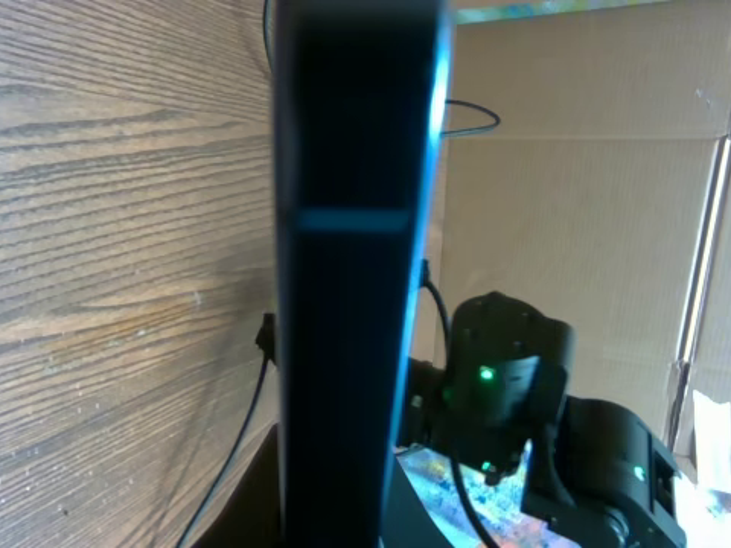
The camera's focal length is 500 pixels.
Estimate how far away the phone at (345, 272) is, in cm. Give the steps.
True size ≈ 1.4 cm
Endpoints: (278, 271), (418, 274)
Size in pixels = √((418 - 278)² + (274 - 271)²) = 140 px
Depth = focal length · true size / size in pixels = 500 · 1.4 / 140 = 5.0 cm
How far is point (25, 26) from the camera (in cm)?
24.5
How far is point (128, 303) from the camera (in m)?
0.323
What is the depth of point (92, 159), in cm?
28.8
